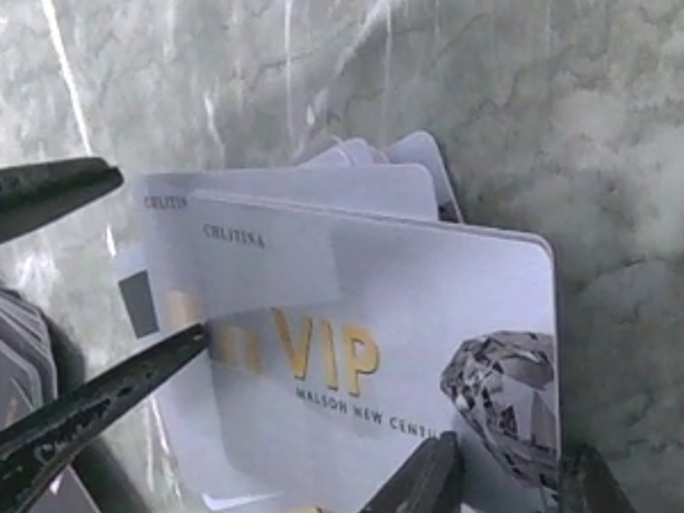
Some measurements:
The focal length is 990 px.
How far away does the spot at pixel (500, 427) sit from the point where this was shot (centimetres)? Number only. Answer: 14
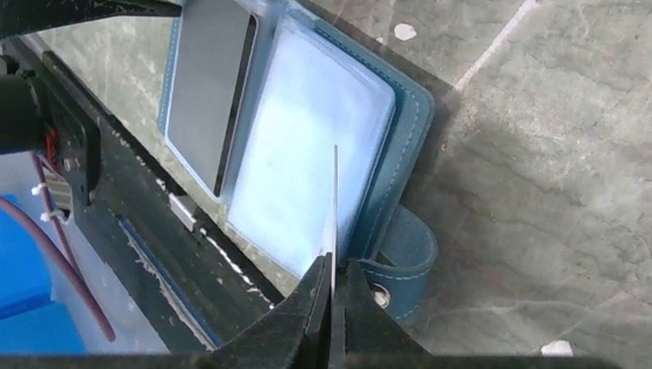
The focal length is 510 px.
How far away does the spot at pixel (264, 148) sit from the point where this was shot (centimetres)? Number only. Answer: 20
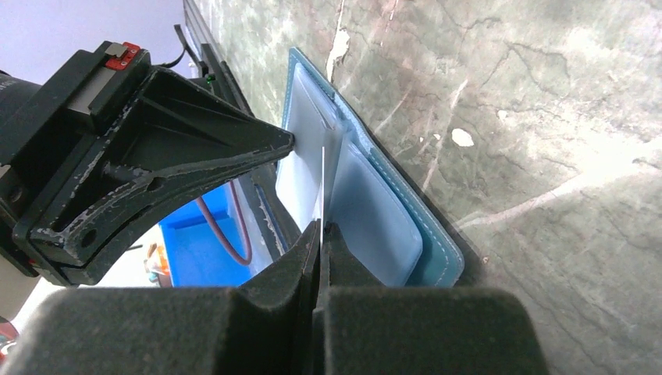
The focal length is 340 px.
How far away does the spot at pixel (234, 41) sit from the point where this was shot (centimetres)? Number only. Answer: 33
